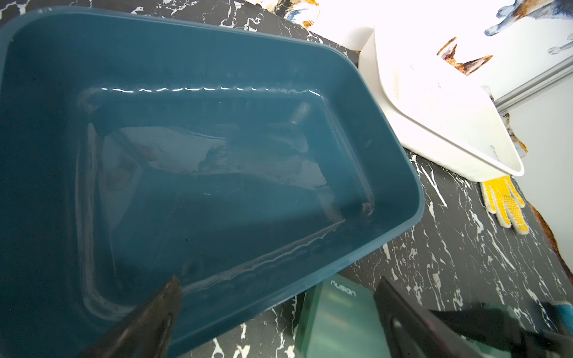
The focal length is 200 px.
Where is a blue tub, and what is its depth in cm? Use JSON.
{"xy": [201, 152], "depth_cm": 22.3}
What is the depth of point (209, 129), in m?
0.235
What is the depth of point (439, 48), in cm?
49.2
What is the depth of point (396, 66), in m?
0.425
